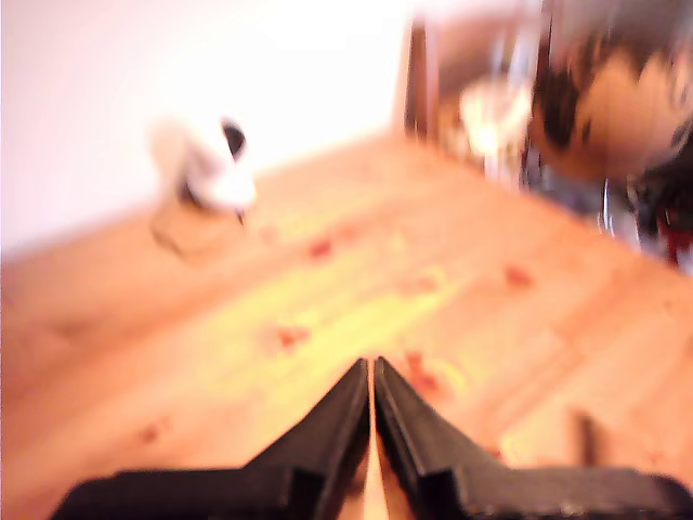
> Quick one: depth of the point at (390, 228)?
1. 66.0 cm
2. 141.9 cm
1
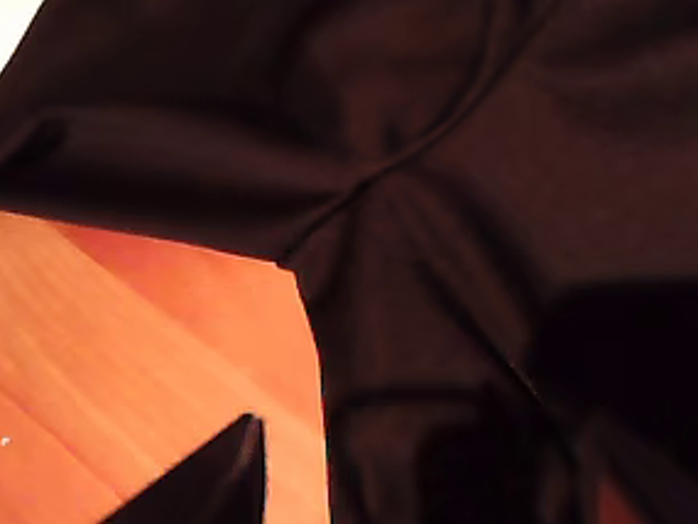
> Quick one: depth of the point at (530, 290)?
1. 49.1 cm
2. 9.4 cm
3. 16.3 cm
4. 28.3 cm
4
